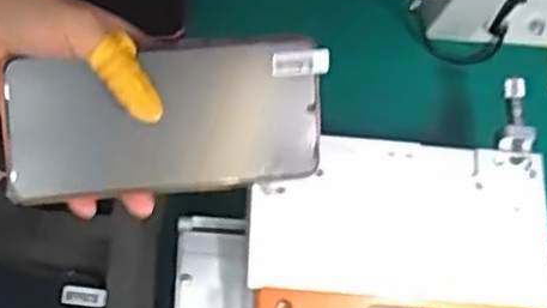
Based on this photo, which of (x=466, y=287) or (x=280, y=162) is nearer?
(x=280, y=162)

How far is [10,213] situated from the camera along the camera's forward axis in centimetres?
50.8

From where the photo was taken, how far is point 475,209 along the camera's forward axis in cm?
56.7

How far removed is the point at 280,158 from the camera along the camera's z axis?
1.404 feet

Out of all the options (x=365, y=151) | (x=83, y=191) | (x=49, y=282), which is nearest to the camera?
(x=83, y=191)

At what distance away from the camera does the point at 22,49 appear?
37.9cm

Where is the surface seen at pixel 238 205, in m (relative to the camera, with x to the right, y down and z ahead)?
(-0.025, 0.036, 0.581)

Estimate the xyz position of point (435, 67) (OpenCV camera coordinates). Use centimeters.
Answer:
(14.0, -7.6, 73.7)

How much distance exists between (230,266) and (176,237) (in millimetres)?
43

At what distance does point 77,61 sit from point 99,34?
0.065ft

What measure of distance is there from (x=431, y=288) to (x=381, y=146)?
3.92 inches

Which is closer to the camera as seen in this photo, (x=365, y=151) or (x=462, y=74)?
(x=365, y=151)

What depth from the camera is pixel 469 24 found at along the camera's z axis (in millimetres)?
699

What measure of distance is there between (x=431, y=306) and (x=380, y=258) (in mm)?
42

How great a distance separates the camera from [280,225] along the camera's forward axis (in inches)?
21.26

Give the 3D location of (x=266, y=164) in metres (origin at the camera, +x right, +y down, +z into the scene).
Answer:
(-0.004, 0.005, 0.426)

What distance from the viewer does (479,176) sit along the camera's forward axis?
57.4 centimetres

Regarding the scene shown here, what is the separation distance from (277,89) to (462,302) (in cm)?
20.4

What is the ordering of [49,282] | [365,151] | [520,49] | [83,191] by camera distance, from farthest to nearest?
[520,49], [365,151], [49,282], [83,191]

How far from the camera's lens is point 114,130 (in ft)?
1.31

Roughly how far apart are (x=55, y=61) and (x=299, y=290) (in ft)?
0.72

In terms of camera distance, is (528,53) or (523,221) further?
(528,53)

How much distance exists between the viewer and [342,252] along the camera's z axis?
536 mm
